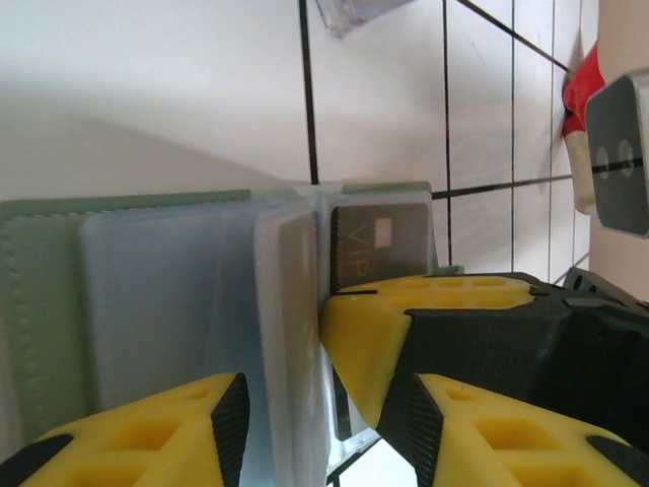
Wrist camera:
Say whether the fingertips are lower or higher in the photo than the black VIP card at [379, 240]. In the photo, the fingertips appear lower than the black VIP card at [379, 240].
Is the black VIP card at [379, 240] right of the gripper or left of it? Should be right.
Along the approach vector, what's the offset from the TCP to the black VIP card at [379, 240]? 0.069m.
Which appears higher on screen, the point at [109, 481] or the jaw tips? In the 2D image, the jaw tips appear higher than the point at [109, 481].
